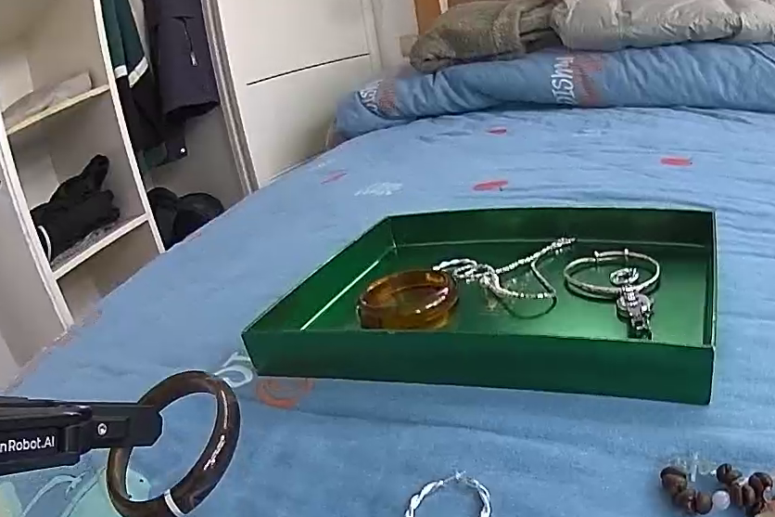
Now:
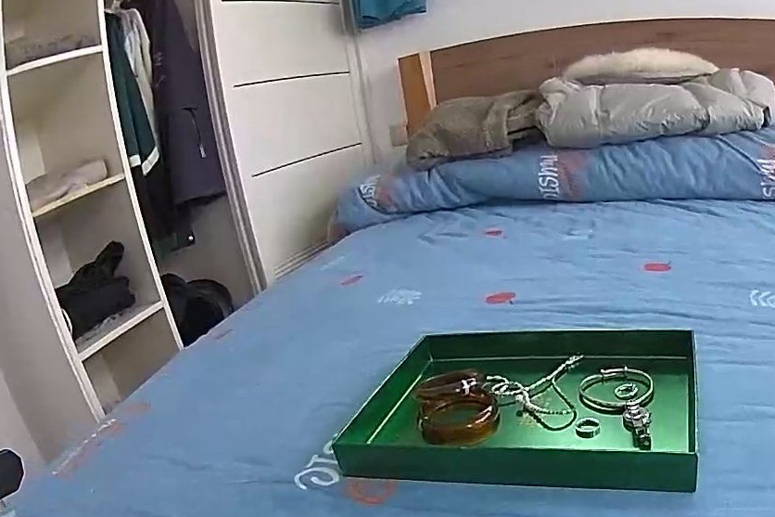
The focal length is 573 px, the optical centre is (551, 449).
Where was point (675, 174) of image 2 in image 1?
[702, 81]
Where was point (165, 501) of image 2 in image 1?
hidden
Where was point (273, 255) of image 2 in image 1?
[268, 166]
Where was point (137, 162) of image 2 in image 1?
[123, 73]
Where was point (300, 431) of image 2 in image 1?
[230, 325]
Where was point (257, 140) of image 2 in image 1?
[253, 49]
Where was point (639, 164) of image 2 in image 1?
[663, 69]
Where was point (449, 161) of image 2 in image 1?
[456, 64]
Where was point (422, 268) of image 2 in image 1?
[411, 163]
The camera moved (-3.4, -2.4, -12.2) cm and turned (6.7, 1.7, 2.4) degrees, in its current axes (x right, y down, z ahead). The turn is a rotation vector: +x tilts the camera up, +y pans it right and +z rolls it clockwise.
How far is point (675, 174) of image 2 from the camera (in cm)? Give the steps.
In image 1: (702, 81)
Lens distortion: too large to triangulate
Estimated depth ≈ 123.4 cm
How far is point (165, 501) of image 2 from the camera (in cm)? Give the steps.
In image 1: hidden, so can't triangulate
Estimated depth ≈ 49.0 cm
